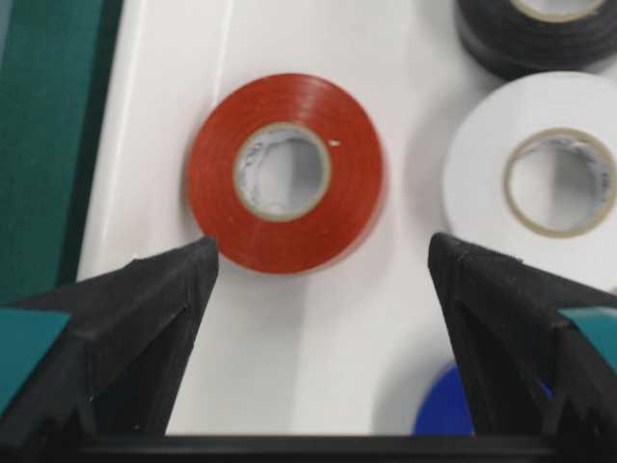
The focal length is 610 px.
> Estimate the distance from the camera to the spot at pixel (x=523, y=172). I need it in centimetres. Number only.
22
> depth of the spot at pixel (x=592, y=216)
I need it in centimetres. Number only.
20
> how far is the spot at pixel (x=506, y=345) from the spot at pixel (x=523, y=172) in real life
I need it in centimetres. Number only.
12
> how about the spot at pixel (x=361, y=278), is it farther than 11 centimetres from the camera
yep
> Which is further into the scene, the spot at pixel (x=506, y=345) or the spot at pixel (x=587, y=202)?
spot at pixel (x=587, y=202)
